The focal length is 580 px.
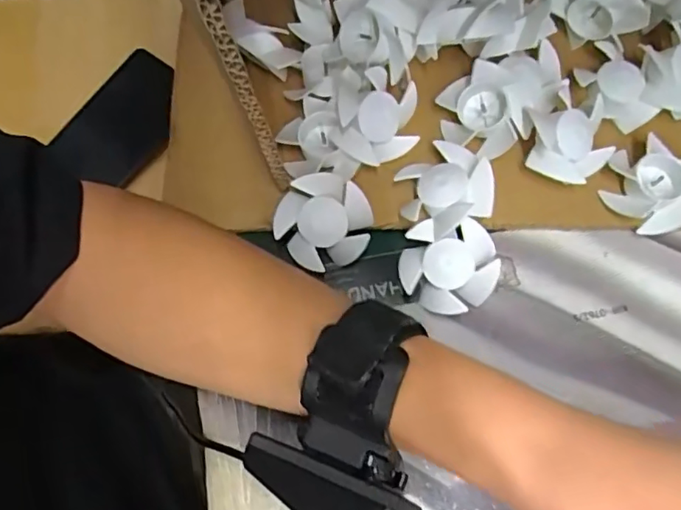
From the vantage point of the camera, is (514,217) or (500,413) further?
(514,217)

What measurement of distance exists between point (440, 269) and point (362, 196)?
51 mm

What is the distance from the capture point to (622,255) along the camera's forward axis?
288 mm

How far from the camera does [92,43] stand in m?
0.56

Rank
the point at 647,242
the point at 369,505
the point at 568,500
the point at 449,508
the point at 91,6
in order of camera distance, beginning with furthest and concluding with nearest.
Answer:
the point at 91,6 → the point at 647,242 → the point at 449,508 → the point at 369,505 → the point at 568,500

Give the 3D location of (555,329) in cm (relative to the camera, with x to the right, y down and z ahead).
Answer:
(10.4, 3.6, 28.1)

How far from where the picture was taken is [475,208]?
0.872 ft

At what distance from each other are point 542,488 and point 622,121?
0.20 m

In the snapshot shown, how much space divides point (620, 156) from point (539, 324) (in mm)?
96

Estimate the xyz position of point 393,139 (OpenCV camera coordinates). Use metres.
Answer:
(0.026, -0.057, 0.285)

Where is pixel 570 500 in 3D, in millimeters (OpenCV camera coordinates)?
(68, 73, 173)

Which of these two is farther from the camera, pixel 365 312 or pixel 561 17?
pixel 561 17

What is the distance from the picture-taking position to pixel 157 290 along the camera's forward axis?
23.9cm

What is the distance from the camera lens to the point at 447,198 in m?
0.27

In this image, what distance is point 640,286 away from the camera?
28.5cm

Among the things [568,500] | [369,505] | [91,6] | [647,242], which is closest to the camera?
[568,500]

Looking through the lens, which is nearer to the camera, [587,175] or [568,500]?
[568,500]

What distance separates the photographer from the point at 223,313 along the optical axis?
232 millimetres

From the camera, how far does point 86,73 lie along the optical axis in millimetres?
587

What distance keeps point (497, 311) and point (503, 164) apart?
73 mm

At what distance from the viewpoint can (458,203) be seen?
0.26m

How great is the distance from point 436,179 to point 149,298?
0.14 meters

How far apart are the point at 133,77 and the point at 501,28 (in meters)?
0.34
